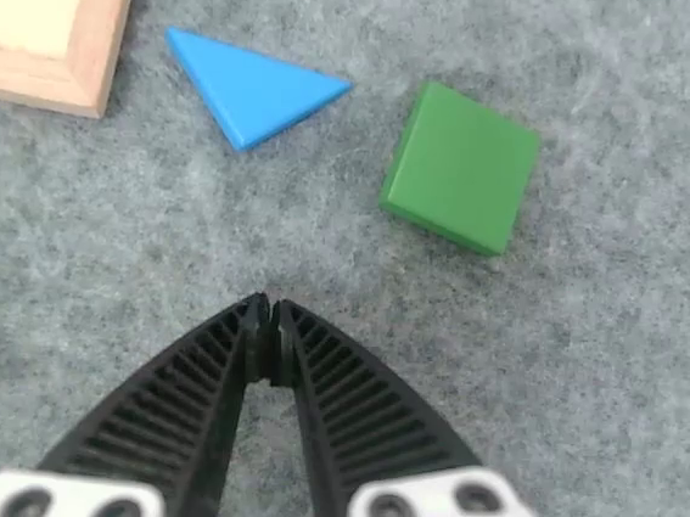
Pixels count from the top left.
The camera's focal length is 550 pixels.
**Question:** Width across the green square, please. [cm]
**Answer:** Around 3.6 cm.

**Question:** From this vantage point, how far off is the light blue triangle, in cm?
**Answer:** Around 13.7 cm.

